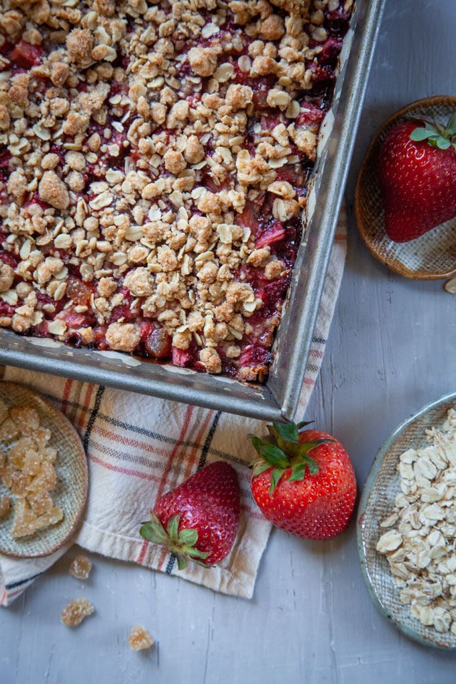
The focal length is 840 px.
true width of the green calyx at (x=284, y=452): 3.0 centimetres
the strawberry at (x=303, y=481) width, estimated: 3.8 centimetres
